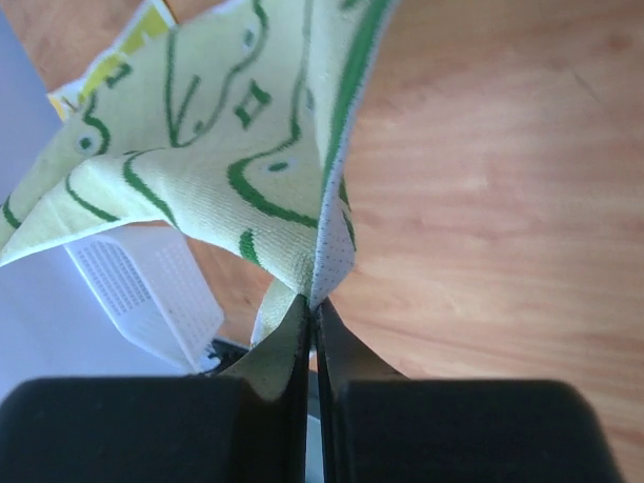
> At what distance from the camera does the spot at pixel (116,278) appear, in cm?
Around 85.9 centimeters.
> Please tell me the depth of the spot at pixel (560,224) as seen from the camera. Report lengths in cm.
Close to 27.9 centimeters.
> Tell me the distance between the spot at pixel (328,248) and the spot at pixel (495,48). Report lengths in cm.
Somewhere around 19.7 centimeters.
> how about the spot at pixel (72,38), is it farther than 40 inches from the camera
no
